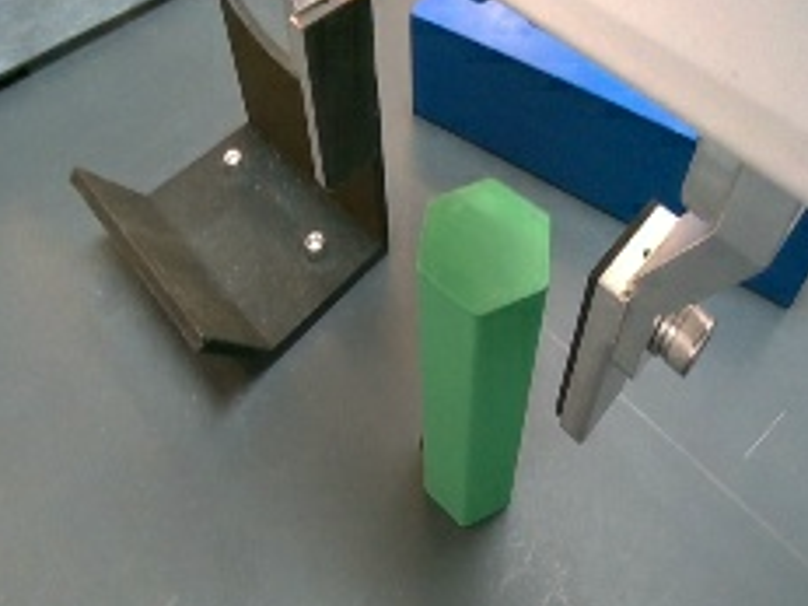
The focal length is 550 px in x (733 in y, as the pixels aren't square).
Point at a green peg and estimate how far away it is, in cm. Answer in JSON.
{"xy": [477, 352], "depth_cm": 15.2}
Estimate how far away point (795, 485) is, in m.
0.228
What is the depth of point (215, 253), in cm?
28.3
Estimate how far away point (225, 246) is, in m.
0.285
